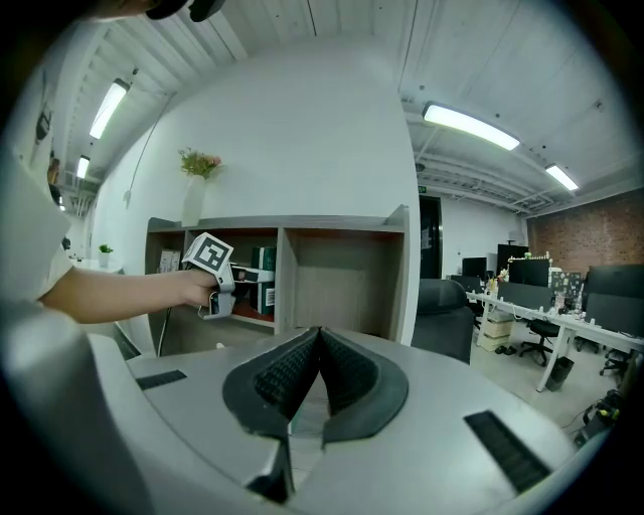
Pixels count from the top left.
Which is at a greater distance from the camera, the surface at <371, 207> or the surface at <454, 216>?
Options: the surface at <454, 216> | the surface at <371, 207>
the surface at <454, 216>
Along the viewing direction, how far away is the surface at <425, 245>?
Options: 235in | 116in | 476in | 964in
116in
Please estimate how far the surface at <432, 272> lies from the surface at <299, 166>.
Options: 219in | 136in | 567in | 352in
136in
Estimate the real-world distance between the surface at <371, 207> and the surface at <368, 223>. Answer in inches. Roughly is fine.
2in
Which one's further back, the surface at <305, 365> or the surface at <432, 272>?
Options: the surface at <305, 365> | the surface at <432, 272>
the surface at <432, 272>
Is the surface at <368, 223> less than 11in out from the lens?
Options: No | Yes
No
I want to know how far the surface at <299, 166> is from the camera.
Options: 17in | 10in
17in
